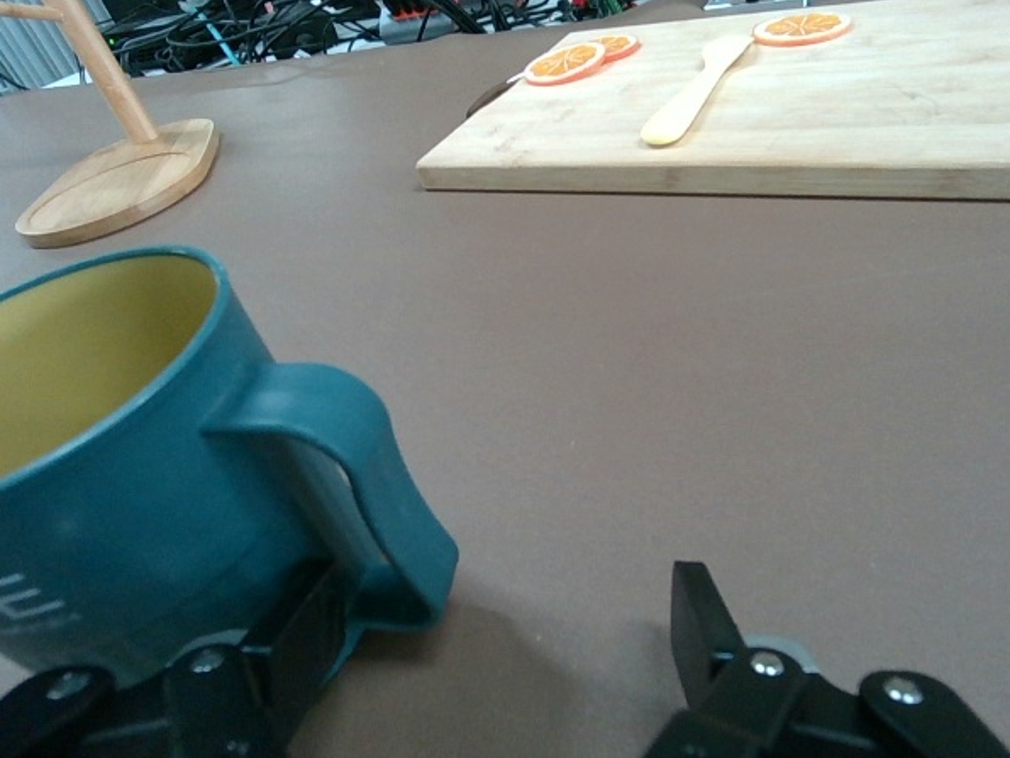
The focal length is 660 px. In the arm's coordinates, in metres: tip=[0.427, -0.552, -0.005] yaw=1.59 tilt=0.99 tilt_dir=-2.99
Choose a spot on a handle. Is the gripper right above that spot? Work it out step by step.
Handle: at (310, 402)
Where the gripper would land: (513, 621)
Gap right in the picture ≈ -0.018 m
Gap up in the picture ≈ 0.000 m
Picture right, in the arm's axes = (cos(yaw), sin(yaw)) = (cos(1.59), sin(1.59)) = (-0.019, 1.000)
Picture up, in the arm's axes = (-sin(yaw), cos(yaw)) = (-1.000, -0.019)
Move = gap right × picture right + gap up × picture up = -0.018 × (-0.019, 1.000) + 0.000 × (-1.000, -0.019) = (0.000, -0.018) m
Goal = tip + move = (0.427, -0.552) + (0.000, -0.018) = (0.427, -0.570) m
Distance to move = √(0.000² + (-0.018)²) = 0.018 m
Lined up (within 0.02 m)? 0.018 < 0.02, so yes
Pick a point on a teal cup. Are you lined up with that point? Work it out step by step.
Teal cup: at (182, 468)
Where the gripper would land: (513, 621)
Gap right in the picture ≈ -0.040 m
Gap up in the picture ≈ -0.010 m (measured parallel to the ground, though from here the point appears above the landing spot)
Picture right, in the arm's axes = (cos(yaw), sin(yaw)) = (cos(1.59), sin(1.59)) = (-0.019, 1.000)
Picture up, in the arm's axes = (-sin(yaw), cos(yaw)) = (-1.000, -0.019)
Move = gap right × picture right + gap up × picture up = -0.040 × (-0.019, 1.000) + (-0.010) × (-1.000, -0.019) = (0.011, -0.040) m
Goal = tip + move = (0.427, -0.552) + (0.011, -0.040) = (0.438, -0.592) m
Distance to move = √(0.011² + (-0.040)²) = 0.041 m
Lined up (within 0.02 m)? 0.041 ≥ 0.02, so no
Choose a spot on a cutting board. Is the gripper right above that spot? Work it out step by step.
Cutting board: at (951, 95)
Where the gripper would land: (513, 621)
Gap right in the picture ≈ 0.209 m
Gap up in the picture ≈ 0.228 m
Picture right, in the arm's axes = (cos(yaw), sin(yaw)) = (cos(1.59), sin(1.59)) = (-0.019, 1.000)
Picture up, in the arm's axes = (-sin(yaw), cos(yaw)) = (-1.000, -0.019)
Move = gap right × picture right + gap up × picture up = 0.209 × (-0.019, 1.000) + 0.228 × (-1.000, -0.019) = (-0.232, 0.205) m
Goal = tip + move = (0.427, -0.552) + (-0.232, 0.205) = (0.195, -0.347) m
Distance to move = √((-0.232)² + 0.205²) = 0.310 m
Lined up (within 0.02 m)? 0.310 ≥ 0.02, so no
